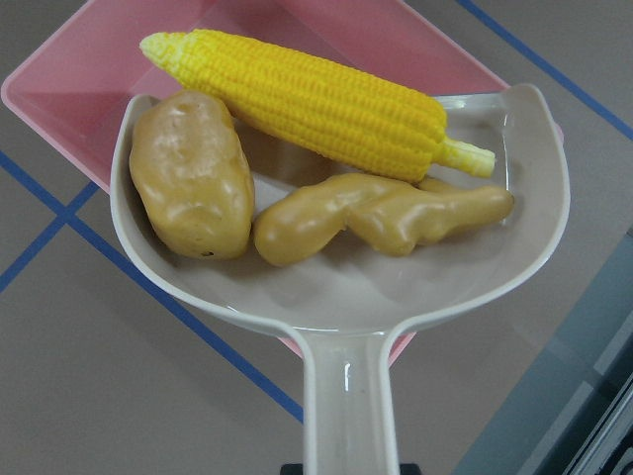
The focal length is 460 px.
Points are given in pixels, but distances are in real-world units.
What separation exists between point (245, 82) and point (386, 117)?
0.066 metres

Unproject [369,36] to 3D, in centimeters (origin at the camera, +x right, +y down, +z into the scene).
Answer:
(4.4, -17.3, 38.9)

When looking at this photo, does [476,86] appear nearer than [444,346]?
Yes

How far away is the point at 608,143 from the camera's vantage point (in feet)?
1.438

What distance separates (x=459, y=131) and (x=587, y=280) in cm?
26.8

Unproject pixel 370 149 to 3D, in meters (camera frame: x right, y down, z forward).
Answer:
(0.025, -0.042, 0.213)

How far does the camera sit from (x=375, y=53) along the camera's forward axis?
1.317ft

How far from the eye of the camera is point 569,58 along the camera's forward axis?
0.448m

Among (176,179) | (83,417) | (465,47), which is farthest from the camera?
(465,47)

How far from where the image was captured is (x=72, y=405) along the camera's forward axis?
0.382m

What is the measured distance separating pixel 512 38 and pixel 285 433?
0.426 metres

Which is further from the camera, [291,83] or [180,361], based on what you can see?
[180,361]

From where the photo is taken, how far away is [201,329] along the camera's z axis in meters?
0.394

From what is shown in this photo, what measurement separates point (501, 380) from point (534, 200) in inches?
9.75

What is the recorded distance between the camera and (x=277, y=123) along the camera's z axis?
217 millimetres

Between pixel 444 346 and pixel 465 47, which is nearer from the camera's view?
pixel 444 346

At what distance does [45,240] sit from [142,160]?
26.7 centimetres

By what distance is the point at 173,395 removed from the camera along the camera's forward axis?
15.23 inches

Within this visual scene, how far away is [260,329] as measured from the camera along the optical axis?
0.159 metres

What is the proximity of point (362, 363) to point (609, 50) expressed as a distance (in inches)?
18.51

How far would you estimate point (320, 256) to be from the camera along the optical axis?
0.215 meters

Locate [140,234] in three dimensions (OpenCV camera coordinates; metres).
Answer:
(-0.074, -0.003, 0.193)

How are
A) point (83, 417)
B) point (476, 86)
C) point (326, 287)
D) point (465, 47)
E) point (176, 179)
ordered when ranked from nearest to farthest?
point (176, 179)
point (326, 287)
point (476, 86)
point (83, 417)
point (465, 47)
